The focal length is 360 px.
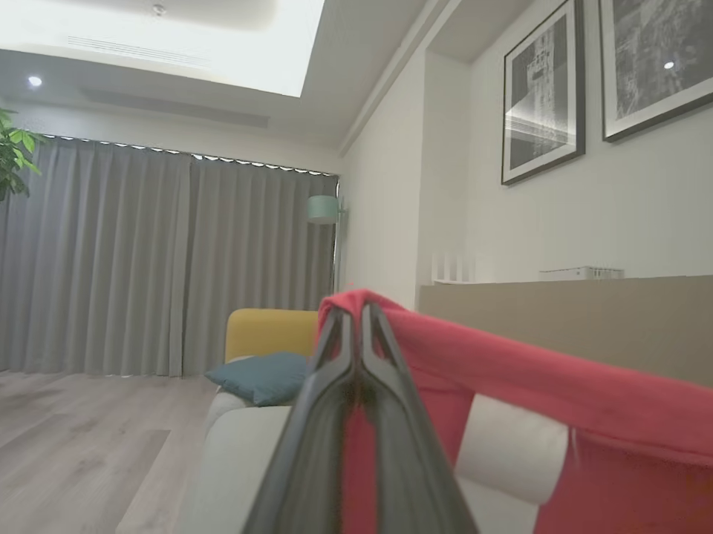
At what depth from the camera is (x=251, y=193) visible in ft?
11.82

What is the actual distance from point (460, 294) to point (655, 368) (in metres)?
0.75

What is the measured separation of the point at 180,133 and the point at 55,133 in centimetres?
104.1

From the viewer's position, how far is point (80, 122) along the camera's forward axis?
10.476ft

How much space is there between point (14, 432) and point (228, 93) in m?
2.67

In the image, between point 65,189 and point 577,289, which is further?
point 65,189

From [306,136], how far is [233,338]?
6.878ft

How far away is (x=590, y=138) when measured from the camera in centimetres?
124.0

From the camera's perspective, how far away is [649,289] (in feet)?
2.47

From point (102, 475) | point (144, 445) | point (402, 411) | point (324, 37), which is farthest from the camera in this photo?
point (324, 37)

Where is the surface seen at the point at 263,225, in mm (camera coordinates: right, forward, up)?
(-924, 3617, 415)

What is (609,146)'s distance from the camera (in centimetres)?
116.6

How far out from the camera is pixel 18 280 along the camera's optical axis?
2.98m

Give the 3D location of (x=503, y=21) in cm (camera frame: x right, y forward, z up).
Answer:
(69.1, 171.9, 115.3)

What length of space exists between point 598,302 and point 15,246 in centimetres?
411.9

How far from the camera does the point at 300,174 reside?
147.65 inches

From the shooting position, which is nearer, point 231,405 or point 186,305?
point 231,405

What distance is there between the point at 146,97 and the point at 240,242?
145.3cm

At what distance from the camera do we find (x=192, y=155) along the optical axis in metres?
3.47

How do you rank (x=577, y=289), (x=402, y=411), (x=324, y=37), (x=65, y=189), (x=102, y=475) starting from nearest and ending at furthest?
1. (x=402, y=411)
2. (x=577, y=289)
3. (x=102, y=475)
4. (x=324, y=37)
5. (x=65, y=189)

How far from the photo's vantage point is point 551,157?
4.500 feet

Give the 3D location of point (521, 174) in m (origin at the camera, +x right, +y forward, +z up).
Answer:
(0.690, 1.535, 0.387)

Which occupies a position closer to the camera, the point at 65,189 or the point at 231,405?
the point at 231,405
